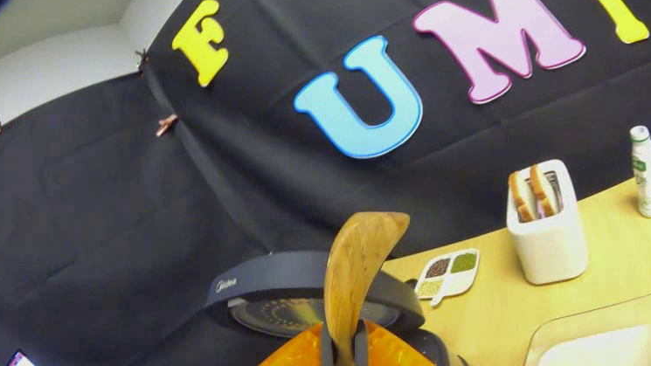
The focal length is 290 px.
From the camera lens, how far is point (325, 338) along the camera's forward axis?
0.104m

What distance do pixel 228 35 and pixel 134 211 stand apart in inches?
31.03

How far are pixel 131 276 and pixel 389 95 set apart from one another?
1.085m

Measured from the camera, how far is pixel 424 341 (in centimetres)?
29.6

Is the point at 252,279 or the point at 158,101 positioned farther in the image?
the point at 158,101

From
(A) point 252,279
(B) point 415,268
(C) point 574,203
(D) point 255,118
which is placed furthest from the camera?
(D) point 255,118

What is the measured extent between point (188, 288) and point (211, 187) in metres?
0.458

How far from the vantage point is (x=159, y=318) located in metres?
0.808

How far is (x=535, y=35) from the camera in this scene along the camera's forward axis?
1.419ft

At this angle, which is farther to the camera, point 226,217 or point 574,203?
point 226,217

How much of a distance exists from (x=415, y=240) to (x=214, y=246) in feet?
2.510

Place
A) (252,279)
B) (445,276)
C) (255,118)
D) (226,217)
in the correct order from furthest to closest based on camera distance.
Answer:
(226,217) → (255,118) → (445,276) → (252,279)

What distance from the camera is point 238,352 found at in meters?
0.936

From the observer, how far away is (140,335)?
2.374 ft

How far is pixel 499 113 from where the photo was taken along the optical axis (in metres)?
0.570

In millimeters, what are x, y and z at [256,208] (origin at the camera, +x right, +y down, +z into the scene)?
(-242, 98, 961)

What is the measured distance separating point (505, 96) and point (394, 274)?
2.090 feet

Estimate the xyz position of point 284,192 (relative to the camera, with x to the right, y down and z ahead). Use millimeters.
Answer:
(-132, 34, 901)

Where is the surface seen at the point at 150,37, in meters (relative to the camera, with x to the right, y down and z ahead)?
(-0.769, -0.729, 0.886)

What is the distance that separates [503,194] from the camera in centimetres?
64.2

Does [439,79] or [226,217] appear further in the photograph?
[226,217]

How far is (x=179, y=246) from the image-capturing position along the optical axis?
0.952 meters

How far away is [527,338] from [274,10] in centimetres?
107.1
